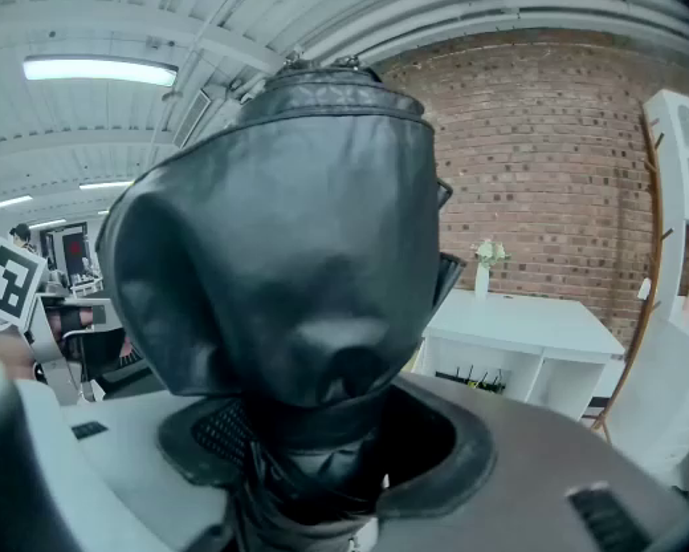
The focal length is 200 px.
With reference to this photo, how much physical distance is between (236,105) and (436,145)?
1897mm

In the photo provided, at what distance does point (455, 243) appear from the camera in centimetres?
122.3

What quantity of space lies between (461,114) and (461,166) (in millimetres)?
351

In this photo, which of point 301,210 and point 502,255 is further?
point 502,255

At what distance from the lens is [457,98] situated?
95.7 cm

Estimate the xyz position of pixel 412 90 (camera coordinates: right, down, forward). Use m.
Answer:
(0.512, -1.292, 1.082)

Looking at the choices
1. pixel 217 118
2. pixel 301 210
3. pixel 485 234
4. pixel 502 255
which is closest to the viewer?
pixel 301 210

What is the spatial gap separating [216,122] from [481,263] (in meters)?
2.788

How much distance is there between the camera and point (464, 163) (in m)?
1.070

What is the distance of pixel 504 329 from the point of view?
0.731m

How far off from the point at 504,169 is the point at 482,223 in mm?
357

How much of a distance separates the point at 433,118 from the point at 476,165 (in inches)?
16.63

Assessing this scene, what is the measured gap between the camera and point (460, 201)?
114.5cm

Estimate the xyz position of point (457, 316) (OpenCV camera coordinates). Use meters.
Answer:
(0.543, 0.194, 0.900)

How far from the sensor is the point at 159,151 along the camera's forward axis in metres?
2.067

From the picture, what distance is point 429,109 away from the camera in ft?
3.515

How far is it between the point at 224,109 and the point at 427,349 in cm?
267.2

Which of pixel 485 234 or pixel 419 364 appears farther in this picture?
pixel 485 234

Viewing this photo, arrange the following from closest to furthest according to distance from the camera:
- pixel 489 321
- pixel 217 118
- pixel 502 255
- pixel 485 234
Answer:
pixel 489 321 → pixel 502 255 → pixel 485 234 → pixel 217 118

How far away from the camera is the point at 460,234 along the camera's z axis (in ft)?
3.912

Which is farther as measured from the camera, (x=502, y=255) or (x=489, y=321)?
(x=502, y=255)

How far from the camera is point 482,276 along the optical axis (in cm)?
104.1

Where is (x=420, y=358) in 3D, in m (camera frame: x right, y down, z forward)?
(0.363, 0.391, 0.897)
